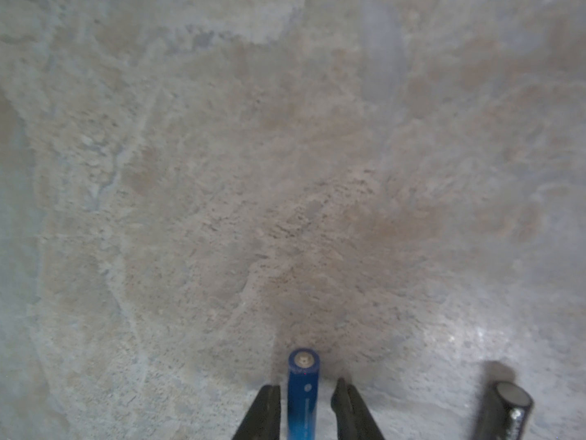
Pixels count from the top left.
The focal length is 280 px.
**Please report the distance between the lens and the spot at (23,18).**
82 millimetres.

**Which one is less deep in the scene, the spot at (400,201) or the spot at (76,270)?**
The spot at (400,201).

**Which is the far one, the spot at (246,386) or the spot at (504,64)?**
The spot at (246,386).

**How far is the spot at (515,256) from me, looking through this camera?**
69 millimetres.

**From the viewpoint of this shot, is the spot at (348,224) under 30 millimetres away?**
Nope.

**Distance of the spot at (76,270) relative to the spot at (515,256)?**
139 millimetres.

**Please compute the straight-line distance between the spot at (23,18) and the spot at (348,224).**
101 millimetres.

